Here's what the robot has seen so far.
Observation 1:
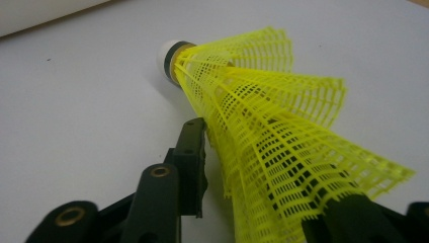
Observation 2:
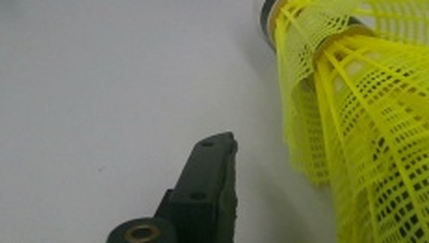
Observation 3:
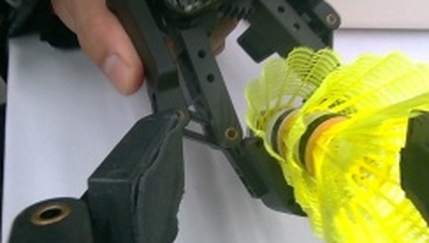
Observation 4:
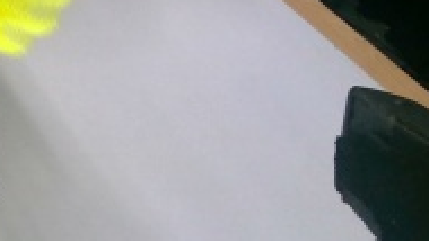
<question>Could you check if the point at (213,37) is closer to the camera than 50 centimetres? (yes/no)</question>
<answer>Yes</answer>
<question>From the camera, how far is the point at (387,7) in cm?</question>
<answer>About 162.2 centimetres</answer>
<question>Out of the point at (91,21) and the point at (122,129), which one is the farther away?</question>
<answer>The point at (91,21)</answer>
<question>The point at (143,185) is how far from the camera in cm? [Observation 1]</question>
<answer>About 6.1 centimetres</answer>
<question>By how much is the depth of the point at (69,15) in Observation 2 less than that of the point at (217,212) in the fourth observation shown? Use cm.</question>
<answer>9.5 centimetres</answer>
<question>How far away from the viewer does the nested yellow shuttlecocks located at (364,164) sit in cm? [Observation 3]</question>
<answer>About 11.6 centimetres</answer>
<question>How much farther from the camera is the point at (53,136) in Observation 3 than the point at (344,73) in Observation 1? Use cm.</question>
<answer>6.8 centimetres</answer>
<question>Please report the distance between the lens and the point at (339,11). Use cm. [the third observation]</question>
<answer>About 29.2 centimetres</answer>
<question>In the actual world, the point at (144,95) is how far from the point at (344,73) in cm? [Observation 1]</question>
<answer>About 14.4 centimetres</answer>
